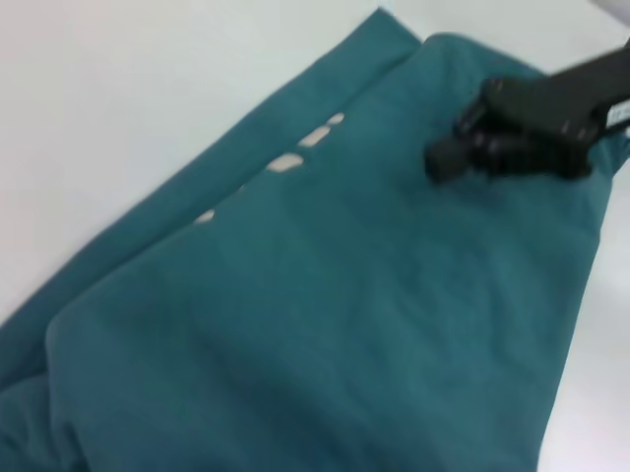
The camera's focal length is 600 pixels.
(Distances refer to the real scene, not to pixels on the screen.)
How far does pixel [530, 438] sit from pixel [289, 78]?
Roughly 28.6 centimeters in a straight line.
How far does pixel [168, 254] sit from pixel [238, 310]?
Roughly 4.3 centimeters in a straight line.
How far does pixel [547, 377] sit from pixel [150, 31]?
Roughly 34.1 centimeters in a straight line.
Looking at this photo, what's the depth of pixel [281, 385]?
The camera is 26.4 centimeters from pixel [281, 385].
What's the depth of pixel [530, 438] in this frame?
31.2 centimeters from the camera.
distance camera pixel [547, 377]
I'd estimate 33.9 centimeters.
